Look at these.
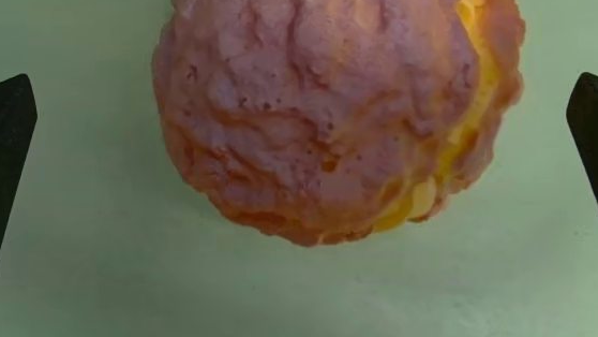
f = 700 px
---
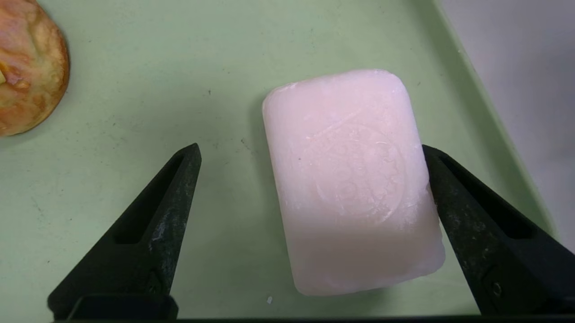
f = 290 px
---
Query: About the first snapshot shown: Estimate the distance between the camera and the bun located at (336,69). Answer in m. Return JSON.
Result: {"answer_m": 0.117}
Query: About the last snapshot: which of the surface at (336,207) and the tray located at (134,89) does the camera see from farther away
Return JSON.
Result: {"answer": "tray located at (134,89)"}
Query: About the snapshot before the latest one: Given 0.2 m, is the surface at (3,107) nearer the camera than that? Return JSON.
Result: {"answer": true}
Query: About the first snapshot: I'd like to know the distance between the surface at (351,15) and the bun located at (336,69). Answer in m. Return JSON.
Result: {"answer_m": 0.009}
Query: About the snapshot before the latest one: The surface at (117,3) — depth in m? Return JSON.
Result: {"answer_m": 0.169}
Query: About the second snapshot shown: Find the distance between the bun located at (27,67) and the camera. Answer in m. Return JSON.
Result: {"answer_m": 0.130}
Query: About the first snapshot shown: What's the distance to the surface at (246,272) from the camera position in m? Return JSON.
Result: {"answer_m": 0.178}
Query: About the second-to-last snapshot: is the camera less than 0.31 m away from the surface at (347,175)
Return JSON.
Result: {"answer": true}
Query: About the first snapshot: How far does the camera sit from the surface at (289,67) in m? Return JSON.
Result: {"answer_m": 0.118}
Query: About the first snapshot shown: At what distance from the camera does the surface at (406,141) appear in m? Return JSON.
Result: {"answer_m": 0.126}
